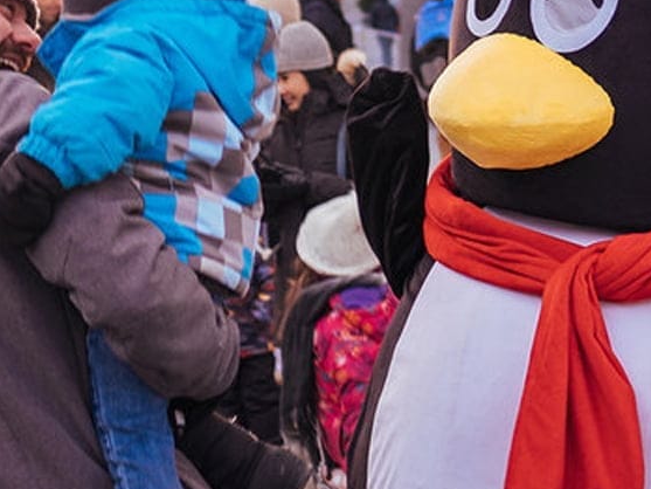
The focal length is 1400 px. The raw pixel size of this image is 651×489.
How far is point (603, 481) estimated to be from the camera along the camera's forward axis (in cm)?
198

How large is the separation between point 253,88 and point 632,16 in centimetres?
62

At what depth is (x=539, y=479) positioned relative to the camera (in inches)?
79.3

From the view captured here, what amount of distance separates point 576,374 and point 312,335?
179cm

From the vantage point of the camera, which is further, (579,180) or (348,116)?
(348,116)

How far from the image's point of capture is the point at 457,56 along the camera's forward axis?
230 centimetres

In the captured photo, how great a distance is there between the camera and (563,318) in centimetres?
205

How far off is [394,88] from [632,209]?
0.68 m

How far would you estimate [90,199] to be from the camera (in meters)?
1.94

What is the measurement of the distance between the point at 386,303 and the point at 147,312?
1.84 meters

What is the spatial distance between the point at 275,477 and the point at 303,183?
335 centimetres

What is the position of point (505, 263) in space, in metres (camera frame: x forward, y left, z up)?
(2.19, -0.28, -0.03)

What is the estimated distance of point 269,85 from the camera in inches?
96.8

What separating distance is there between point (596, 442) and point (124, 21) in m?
0.98

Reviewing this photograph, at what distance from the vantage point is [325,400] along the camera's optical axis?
3707 millimetres

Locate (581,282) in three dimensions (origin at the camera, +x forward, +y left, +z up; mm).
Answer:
(2069, -371, -55)

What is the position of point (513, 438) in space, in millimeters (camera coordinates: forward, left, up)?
(2090, -276, -285)

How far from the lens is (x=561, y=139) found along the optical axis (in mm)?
2083

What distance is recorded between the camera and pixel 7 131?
196 centimetres

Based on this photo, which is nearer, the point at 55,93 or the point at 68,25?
the point at 55,93
